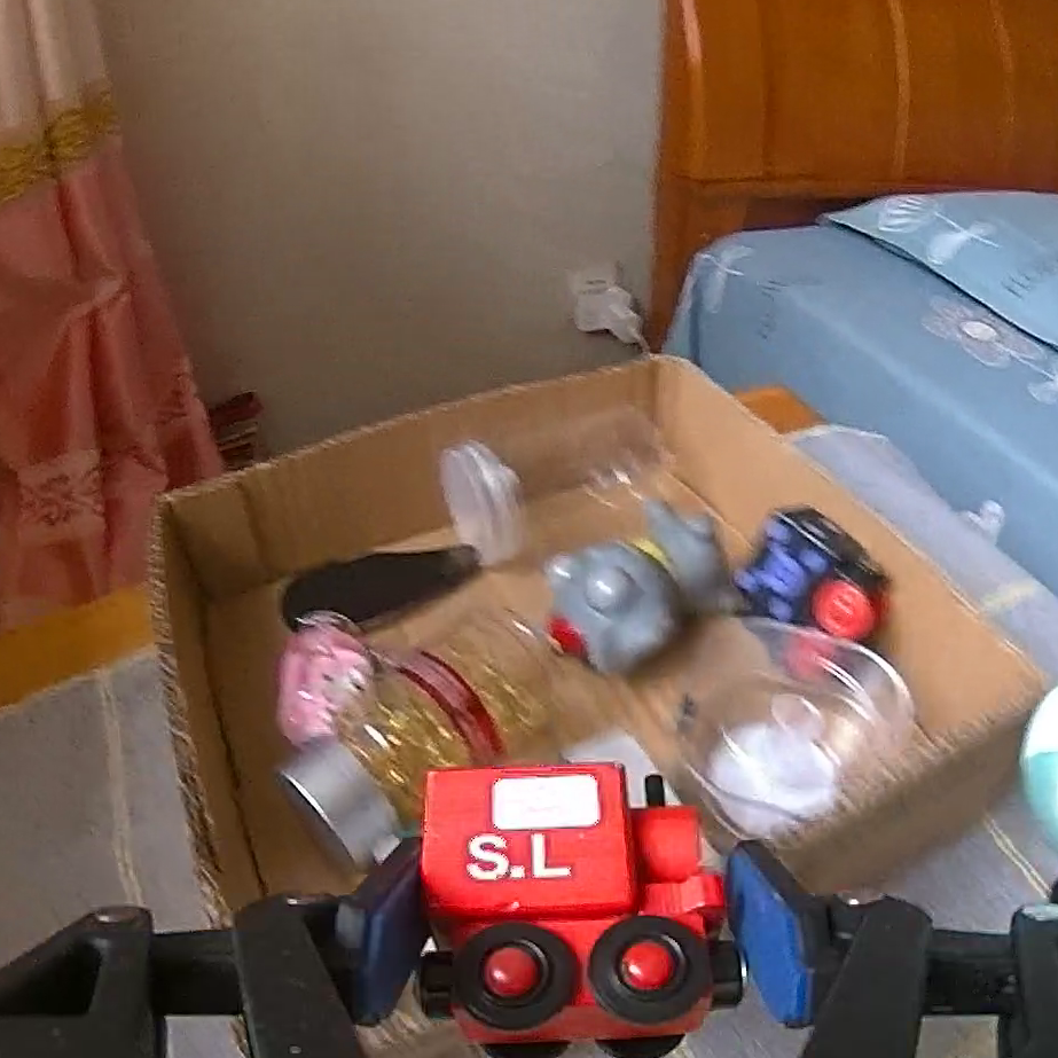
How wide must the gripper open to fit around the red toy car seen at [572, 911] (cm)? 4.9 centimeters
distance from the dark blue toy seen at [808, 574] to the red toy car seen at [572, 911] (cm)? 19.5 centimeters
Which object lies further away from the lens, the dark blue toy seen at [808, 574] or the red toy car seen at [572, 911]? The dark blue toy
